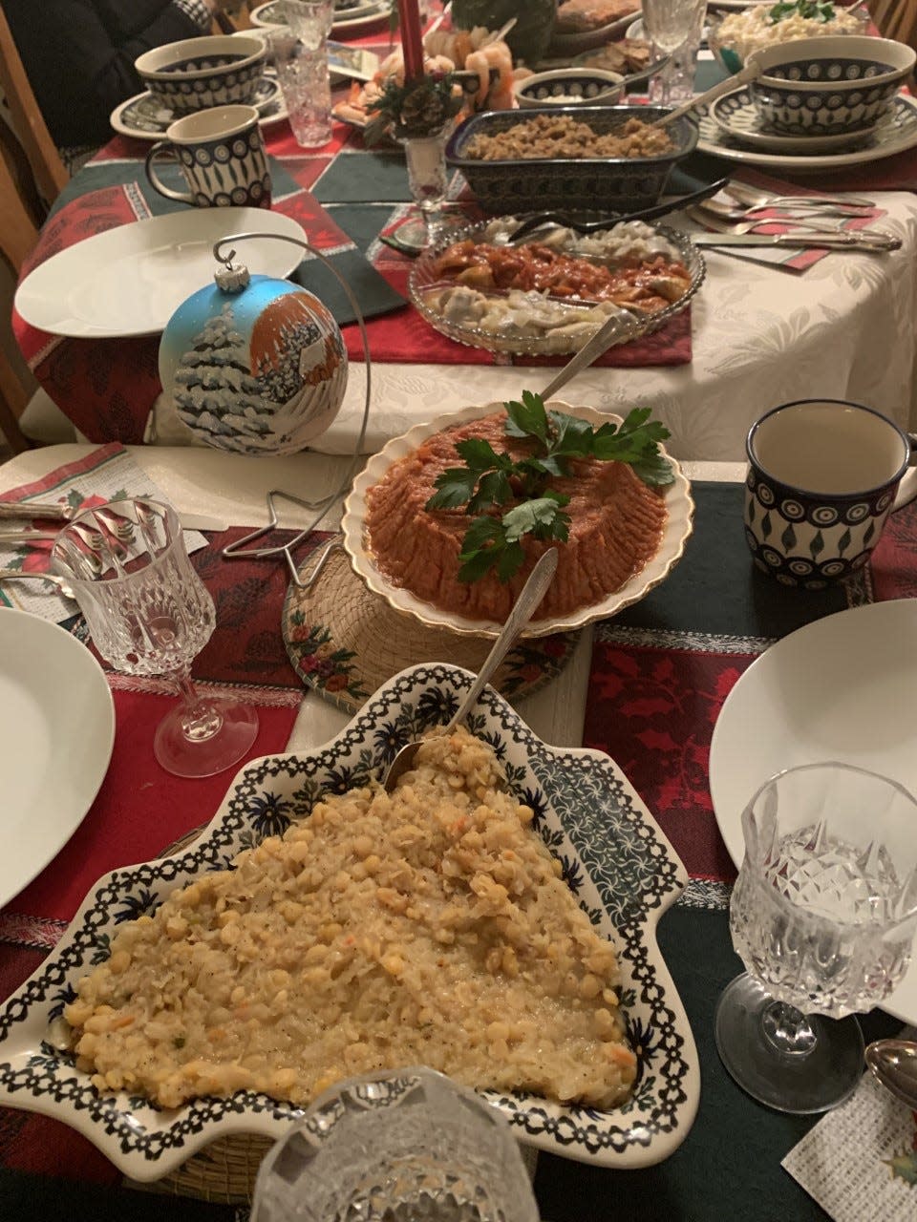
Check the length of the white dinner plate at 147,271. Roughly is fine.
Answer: 24 centimeters
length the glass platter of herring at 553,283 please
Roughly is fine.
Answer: 22 centimeters
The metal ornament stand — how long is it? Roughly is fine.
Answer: 23 centimeters
